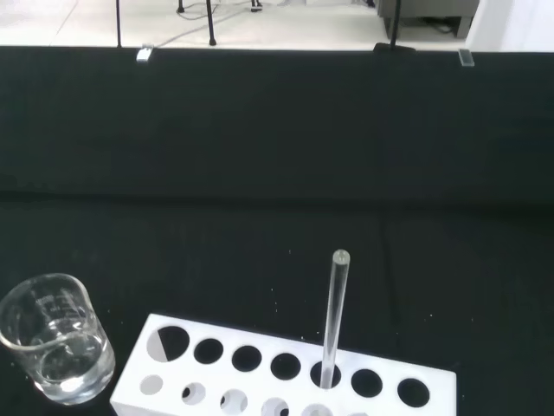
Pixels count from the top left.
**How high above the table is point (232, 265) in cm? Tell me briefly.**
Measured up from the table, point (232, 265) is at 0 centimetres.

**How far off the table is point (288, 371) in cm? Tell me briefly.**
Relative to the table, the height of point (288, 371) is 8 centimetres.

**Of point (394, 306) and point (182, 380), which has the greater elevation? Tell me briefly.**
The one that's higher is point (182, 380).

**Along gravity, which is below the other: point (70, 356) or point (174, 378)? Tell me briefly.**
Of point (70, 356) and point (174, 378), point (70, 356) is lower.

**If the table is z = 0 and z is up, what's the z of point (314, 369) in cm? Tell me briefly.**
Point (314, 369) is 9 centimetres above the table.

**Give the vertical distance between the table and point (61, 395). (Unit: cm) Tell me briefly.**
Relative to the table, the height of point (61, 395) is 2 centimetres.

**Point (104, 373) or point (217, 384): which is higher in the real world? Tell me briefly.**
Of point (104, 373) and point (217, 384), point (217, 384) is higher.

